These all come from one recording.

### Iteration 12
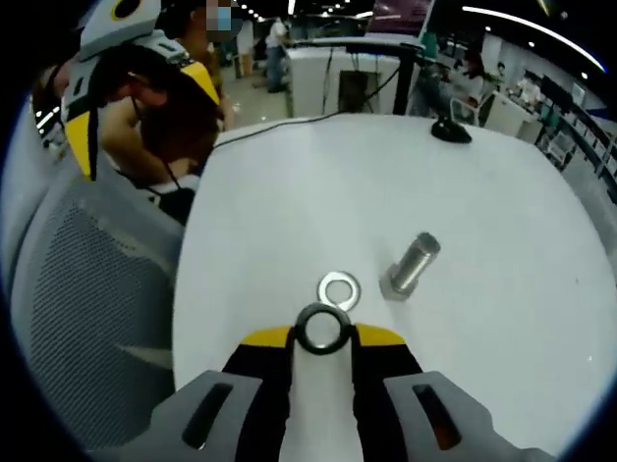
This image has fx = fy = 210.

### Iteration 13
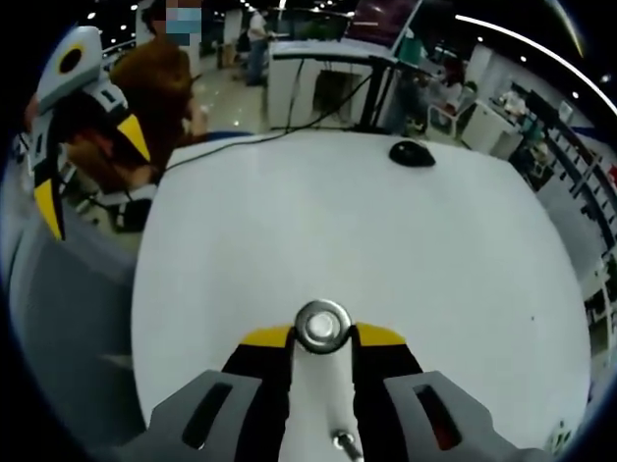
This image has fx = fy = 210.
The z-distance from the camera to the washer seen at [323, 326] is thirteen centimetres.
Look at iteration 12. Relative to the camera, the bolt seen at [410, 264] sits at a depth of thirteen centimetres.
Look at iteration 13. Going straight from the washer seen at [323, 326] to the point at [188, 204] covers twenty-five centimetres.
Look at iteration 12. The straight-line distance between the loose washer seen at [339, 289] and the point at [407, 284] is six centimetres.
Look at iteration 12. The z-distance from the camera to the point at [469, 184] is twenty-four centimetres.
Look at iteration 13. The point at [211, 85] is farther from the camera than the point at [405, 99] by one hundred fifty-five centimetres.
